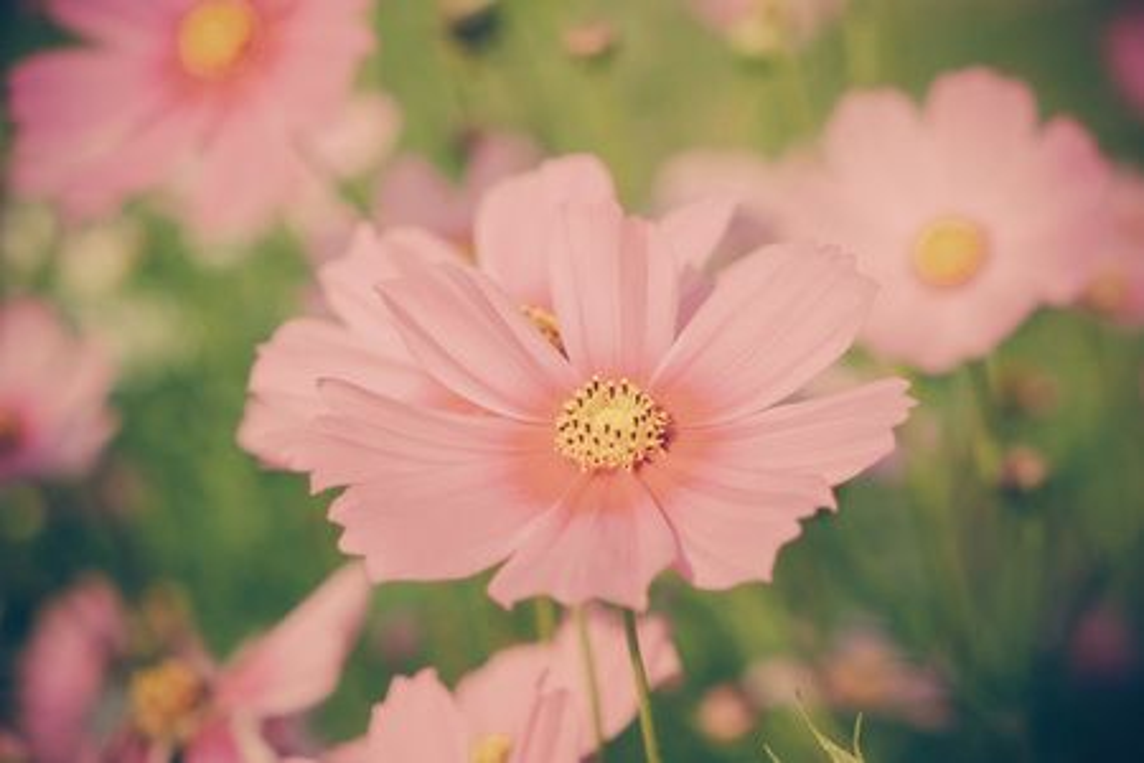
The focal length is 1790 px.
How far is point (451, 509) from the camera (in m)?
0.215
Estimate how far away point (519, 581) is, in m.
0.203
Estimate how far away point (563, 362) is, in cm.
23.2
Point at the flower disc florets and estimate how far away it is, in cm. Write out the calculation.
Position in the image: (611, 426)
Edge pixels: (558, 428), (667, 423)
Apparent size = sqrt((667 - 558)**2 + (428 - 423)**2) = 109 px
Real size ~ 1.4 cm
Depth = focal length * real size / apparent size = 1790 * 1.4 / 109 = 23.0 cm
